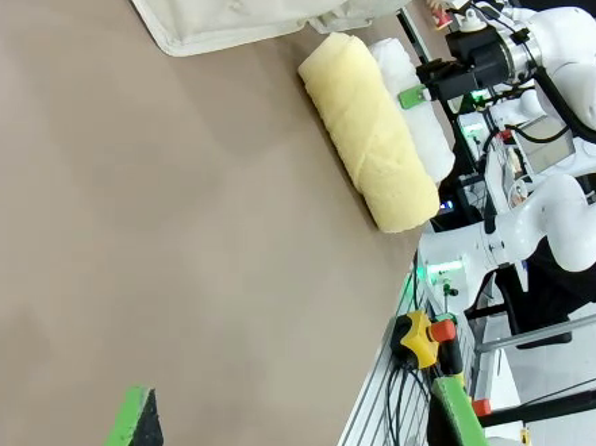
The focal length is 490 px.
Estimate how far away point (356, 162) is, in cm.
50.7
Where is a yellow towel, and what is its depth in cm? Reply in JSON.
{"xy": [366, 129], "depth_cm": 48.9}
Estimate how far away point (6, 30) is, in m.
0.23
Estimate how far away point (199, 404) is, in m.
0.28
